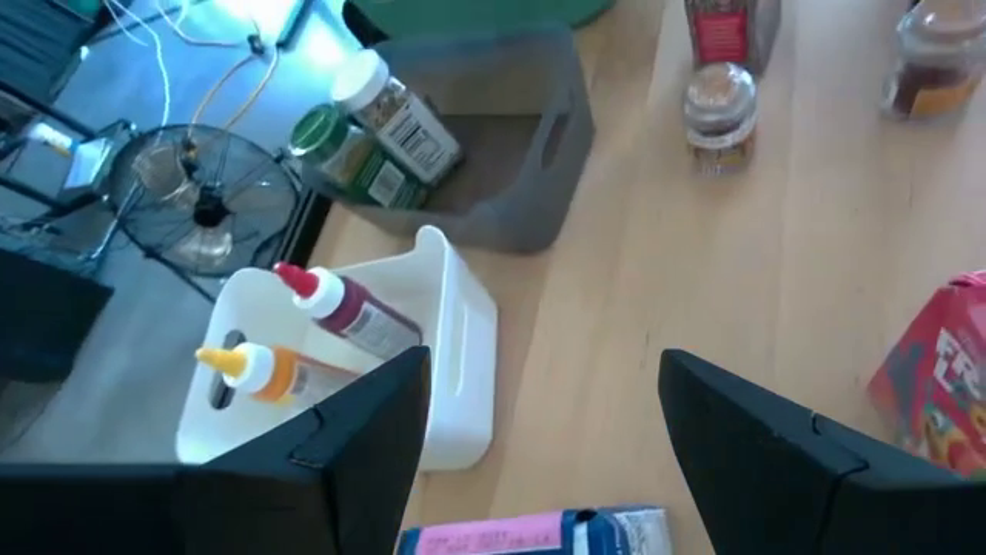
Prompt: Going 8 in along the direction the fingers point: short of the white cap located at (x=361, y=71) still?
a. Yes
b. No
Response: a.

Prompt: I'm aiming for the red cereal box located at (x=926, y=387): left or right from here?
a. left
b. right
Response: b.

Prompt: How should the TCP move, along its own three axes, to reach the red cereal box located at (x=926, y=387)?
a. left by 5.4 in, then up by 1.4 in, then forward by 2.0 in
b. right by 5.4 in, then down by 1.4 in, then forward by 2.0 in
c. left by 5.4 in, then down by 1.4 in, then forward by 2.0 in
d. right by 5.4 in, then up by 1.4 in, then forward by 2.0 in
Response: b.

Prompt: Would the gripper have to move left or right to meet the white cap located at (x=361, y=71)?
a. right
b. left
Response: b.

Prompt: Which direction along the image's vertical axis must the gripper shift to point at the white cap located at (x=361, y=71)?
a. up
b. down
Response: a.

